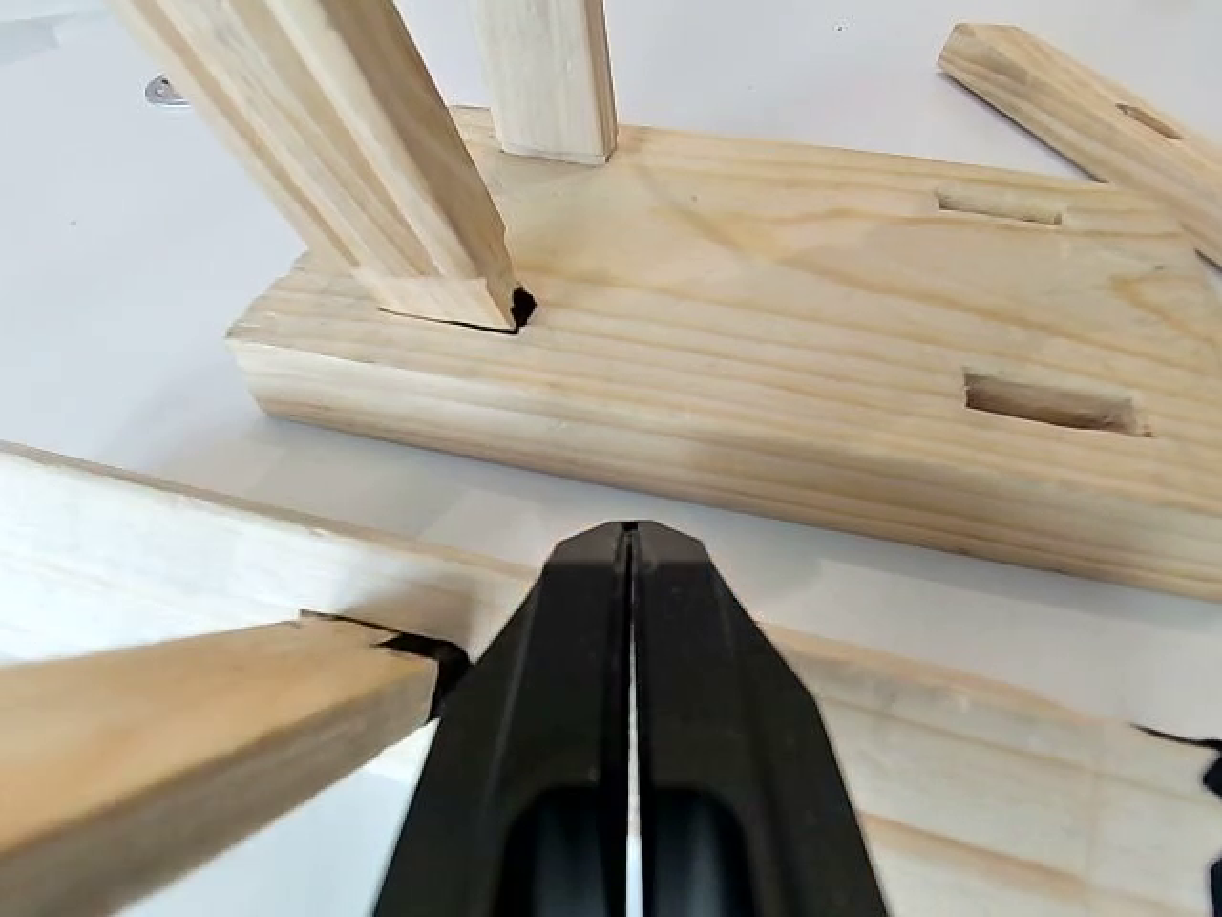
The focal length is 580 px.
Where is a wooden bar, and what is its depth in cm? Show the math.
Location: (541, 46)
Edges: (490, 88), (609, 73)
Size in the image = √((609 - 490)² + (88 - 73)²) = 120 px
Actual size ≈ 3.6 cm
Distance from the camera = focal length × actual size / size in the image = 580 × 3.6 / 120 = 17.4 cm
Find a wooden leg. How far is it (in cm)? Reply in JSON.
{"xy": [316, 86], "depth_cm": 9.0}
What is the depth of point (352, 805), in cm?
10.2
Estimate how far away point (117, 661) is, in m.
0.069
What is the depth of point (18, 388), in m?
0.158
